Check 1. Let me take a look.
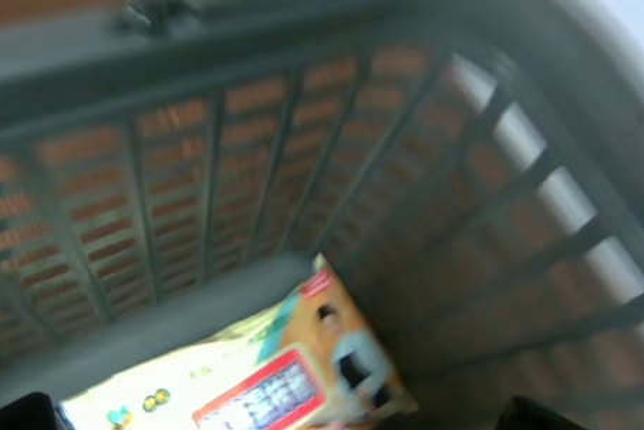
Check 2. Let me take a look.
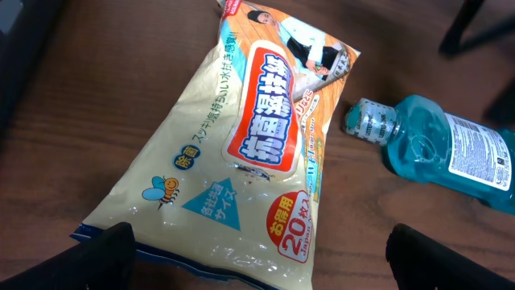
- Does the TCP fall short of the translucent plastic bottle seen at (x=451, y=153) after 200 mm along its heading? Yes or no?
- no
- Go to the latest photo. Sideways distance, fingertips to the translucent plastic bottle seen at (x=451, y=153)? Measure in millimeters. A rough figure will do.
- 151 mm to the right
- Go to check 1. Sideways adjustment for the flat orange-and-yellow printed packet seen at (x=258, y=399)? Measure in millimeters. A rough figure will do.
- 10 mm to the left
